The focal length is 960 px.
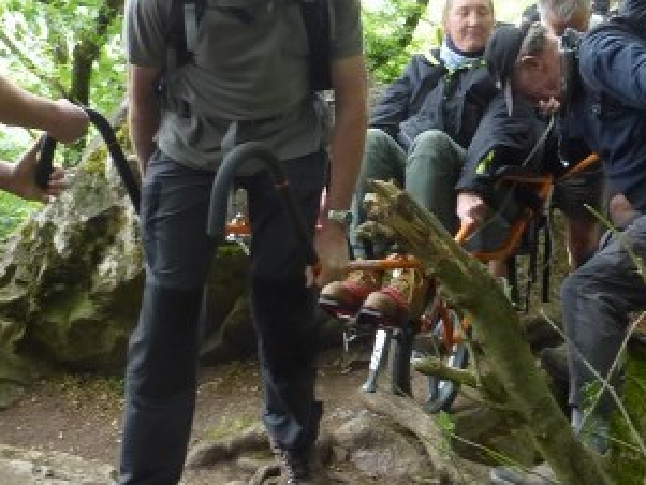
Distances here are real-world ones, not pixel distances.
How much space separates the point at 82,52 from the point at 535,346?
728cm

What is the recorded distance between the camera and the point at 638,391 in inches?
166

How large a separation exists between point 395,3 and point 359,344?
5.90 m

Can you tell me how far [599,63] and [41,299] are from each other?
3.92 m

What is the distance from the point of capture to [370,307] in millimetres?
4351

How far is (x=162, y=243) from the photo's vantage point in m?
3.28

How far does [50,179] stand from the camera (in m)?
3.18

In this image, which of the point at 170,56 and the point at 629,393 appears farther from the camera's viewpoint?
the point at 629,393

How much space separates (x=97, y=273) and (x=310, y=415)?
266 cm

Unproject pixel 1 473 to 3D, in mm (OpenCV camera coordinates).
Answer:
(-1336, 947, 4121)

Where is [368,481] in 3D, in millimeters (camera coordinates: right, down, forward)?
(180, 951, 3996)

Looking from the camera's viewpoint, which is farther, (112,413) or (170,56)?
(112,413)

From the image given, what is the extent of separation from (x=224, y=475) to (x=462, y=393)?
1228 mm

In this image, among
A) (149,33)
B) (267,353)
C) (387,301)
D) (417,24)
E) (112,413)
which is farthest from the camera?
(417,24)

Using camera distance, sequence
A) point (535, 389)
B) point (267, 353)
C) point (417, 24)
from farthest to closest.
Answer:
point (417, 24) > point (267, 353) > point (535, 389)

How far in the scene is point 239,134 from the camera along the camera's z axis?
325 centimetres

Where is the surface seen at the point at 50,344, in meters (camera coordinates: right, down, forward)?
(-1.69, 0.62, 6.09)

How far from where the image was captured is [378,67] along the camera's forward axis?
10.6m

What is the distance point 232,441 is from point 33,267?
7.68 feet

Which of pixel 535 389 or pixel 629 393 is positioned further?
pixel 629 393

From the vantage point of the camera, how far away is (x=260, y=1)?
302 centimetres

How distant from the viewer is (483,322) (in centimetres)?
188

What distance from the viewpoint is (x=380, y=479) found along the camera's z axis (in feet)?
13.1
